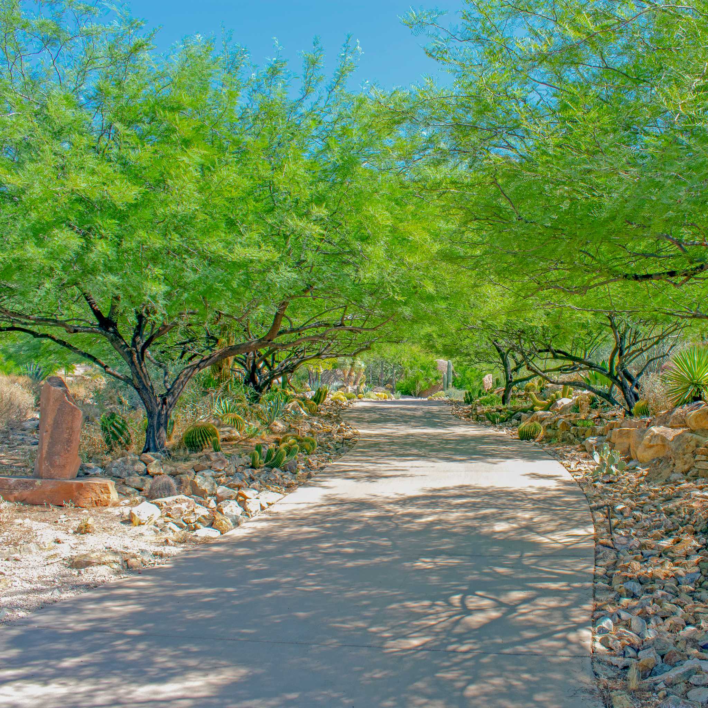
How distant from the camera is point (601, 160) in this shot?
5.19 m

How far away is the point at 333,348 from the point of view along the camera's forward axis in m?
21.7

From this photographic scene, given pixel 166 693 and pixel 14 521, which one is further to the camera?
pixel 14 521

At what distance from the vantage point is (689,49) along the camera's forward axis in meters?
4.82

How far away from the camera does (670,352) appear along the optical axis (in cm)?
1977

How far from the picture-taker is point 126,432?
10477 mm

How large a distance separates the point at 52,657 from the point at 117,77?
829 cm

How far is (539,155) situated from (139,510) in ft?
18.8

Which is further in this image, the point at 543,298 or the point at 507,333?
the point at 507,333

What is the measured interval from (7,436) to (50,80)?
796 cm

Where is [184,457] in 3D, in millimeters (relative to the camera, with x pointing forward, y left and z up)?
(10234, 2783, -1696)

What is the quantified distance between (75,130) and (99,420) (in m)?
5.55

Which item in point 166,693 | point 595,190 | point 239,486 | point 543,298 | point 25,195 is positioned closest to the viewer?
point 166,693

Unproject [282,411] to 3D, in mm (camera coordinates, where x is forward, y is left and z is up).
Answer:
(16812, 1921, -1558)

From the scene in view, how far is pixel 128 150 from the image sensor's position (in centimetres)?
853

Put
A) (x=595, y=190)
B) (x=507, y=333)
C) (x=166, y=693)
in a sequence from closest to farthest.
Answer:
(x=166, y=693)
(x=595, y=190)
(x=507, y=333)

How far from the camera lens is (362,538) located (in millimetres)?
6512

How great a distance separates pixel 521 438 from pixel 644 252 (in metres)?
9.26

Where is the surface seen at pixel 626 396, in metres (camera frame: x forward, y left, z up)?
(14.57, -6.36, -1.00)

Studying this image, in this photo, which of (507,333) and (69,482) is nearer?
(69,482)

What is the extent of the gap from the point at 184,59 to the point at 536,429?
434 inches

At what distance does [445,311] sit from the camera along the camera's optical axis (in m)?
12.7

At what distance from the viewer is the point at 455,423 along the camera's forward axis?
2053 cm
